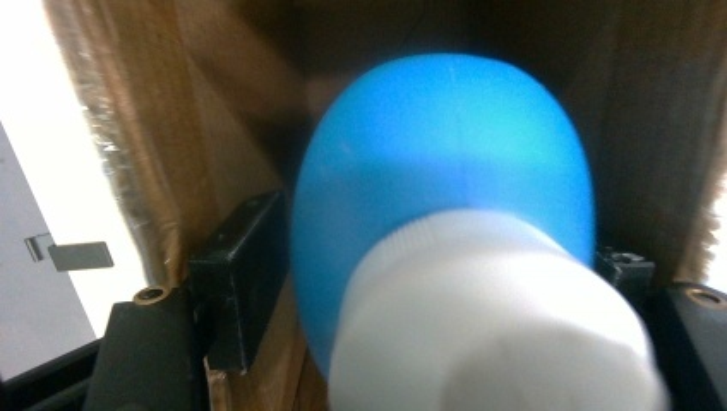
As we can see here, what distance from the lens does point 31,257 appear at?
30.1 centimetres

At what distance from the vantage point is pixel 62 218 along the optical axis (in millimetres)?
265

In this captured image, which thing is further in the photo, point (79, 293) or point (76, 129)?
point (79, 293)

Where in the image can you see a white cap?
(489, 326)

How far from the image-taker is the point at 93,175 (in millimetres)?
252

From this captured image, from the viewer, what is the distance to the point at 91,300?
0.953 ft

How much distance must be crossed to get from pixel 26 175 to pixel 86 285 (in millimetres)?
90

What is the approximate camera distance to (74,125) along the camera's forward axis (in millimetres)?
241

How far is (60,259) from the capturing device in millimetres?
276

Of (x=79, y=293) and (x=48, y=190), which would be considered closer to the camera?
(x=48, y=190)

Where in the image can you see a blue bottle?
(446, 172)

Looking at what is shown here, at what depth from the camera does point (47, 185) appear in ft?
0.844

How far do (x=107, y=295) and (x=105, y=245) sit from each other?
0.045 metres

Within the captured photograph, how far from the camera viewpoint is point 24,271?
0.306 m

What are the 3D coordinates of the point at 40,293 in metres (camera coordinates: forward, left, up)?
(0.313, 0.274, -0.076)

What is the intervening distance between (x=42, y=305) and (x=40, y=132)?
167 mm

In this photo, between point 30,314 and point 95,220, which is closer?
point 95,220

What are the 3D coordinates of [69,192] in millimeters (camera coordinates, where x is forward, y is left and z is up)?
(258, 205, 9)

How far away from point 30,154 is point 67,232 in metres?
0.058
